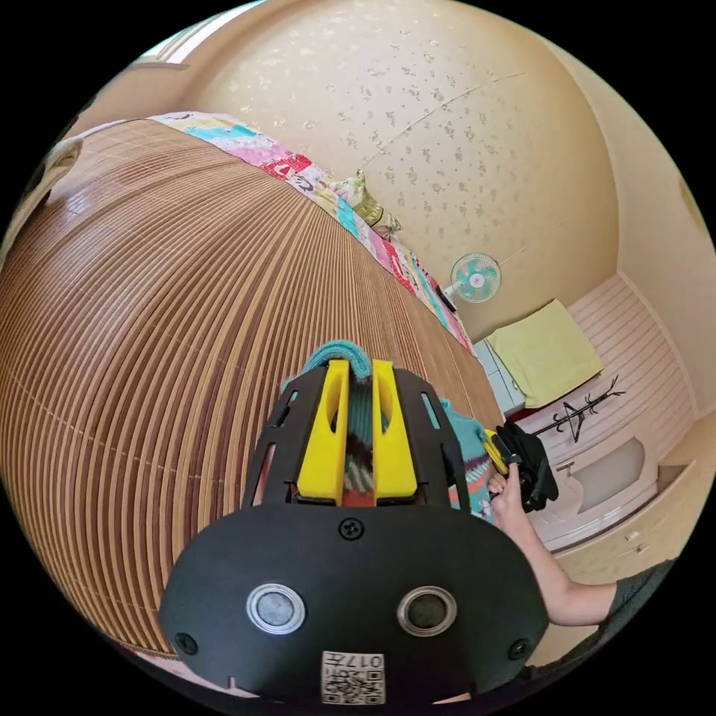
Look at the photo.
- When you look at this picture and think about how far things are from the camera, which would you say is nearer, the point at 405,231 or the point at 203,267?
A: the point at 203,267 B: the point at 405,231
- A
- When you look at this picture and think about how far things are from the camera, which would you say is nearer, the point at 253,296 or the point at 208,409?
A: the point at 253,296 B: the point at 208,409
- B
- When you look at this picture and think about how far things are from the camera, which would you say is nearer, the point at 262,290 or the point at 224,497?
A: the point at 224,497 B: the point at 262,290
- A
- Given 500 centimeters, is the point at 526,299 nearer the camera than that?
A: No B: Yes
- B
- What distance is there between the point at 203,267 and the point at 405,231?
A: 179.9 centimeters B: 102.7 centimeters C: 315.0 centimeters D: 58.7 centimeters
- A
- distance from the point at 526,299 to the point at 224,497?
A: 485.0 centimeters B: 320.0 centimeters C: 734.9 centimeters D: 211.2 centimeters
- B
